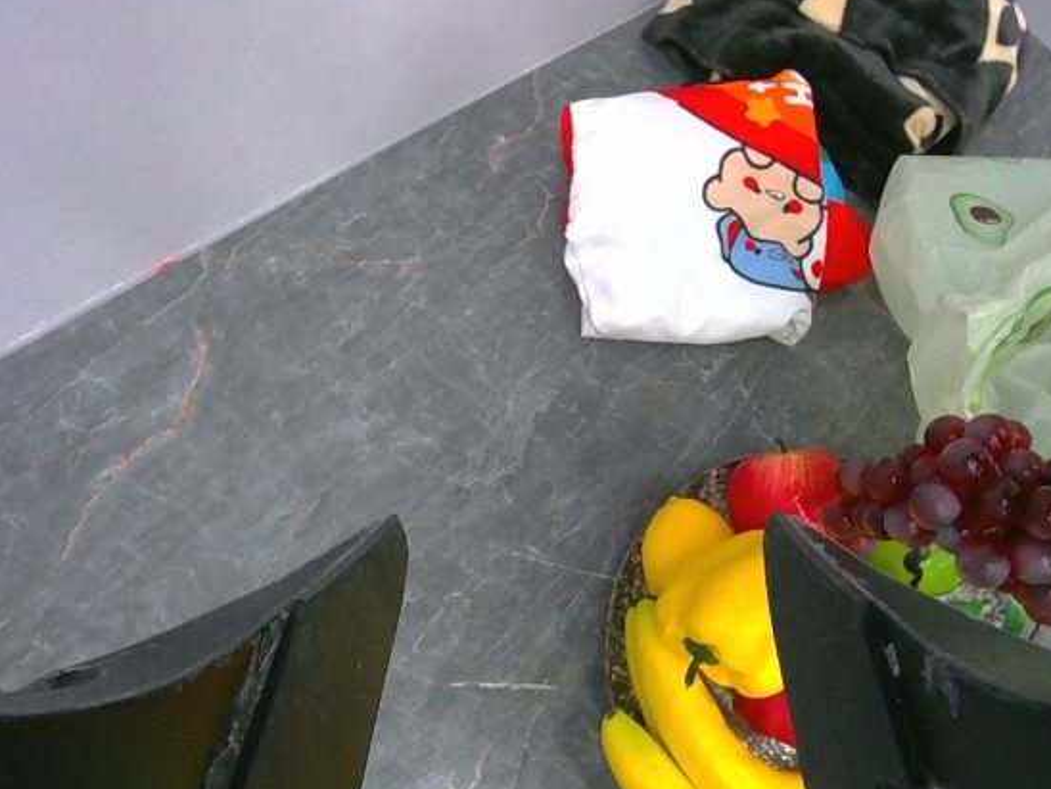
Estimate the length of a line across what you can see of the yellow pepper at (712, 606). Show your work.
True span ≈ 7.0 cm
Edge pixels: (705, 551), (724, 684)
Span in pixels = √((724 − 705)² + (684 − 551)²) = 134 px
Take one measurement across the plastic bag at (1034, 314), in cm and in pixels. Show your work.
True span ≈ 20.9 cm
Edge pixels: (1033, 159), (1035, 435)
Span in pixels = √((1035 − 1033)² + (435 − 159)²) = 276 px
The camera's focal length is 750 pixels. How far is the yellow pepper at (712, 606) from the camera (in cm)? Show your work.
Distance from the camera = focal length × true span / span in pixels = 750 × 7.0 / 134 = 39.2 cm
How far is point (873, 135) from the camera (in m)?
0.581
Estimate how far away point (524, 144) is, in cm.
61.0
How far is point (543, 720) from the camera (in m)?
0.477
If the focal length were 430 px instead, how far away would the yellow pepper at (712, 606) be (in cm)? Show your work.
Distance from the camera = focal length × true span / span in pixels = 430 × 7.0 / 134 = 22.5 cm
